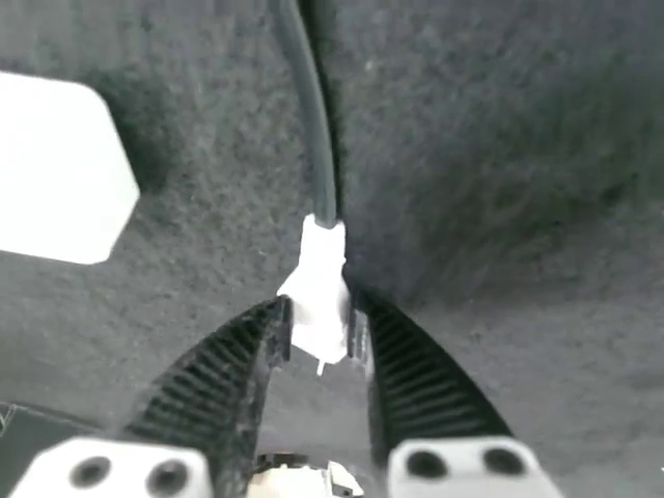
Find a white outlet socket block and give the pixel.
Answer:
(57, 170)

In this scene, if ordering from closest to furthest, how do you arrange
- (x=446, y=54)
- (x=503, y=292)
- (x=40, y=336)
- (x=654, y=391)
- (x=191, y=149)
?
(x=446, y=54) < (x=191, y=149) < (x=503, y=292) < (x=654, y=391) < (x=40, y=336)

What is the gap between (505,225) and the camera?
96mm

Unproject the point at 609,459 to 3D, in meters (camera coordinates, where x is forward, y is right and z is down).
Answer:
(0.183, 0.110, 0.084)

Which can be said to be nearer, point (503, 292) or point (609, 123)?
point (609, 123)

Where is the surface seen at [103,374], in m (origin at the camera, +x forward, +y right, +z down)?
(0.196, -0.092, 0.055)

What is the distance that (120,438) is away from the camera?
0.267ft

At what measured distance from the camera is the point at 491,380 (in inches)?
5.83

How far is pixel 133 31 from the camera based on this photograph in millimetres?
75

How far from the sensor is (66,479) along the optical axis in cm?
7.3

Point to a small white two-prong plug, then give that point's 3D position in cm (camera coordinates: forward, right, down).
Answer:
(323,285), at (11.9, -0.1, 1.1)

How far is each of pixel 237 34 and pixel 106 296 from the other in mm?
101

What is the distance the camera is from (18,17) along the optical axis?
0.075 metres

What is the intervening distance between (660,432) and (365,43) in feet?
0.540

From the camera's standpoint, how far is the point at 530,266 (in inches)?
4.11

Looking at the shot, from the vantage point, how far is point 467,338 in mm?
132

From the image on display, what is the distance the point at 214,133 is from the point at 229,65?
0.015m

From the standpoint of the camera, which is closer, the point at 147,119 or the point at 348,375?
the point at 147,119
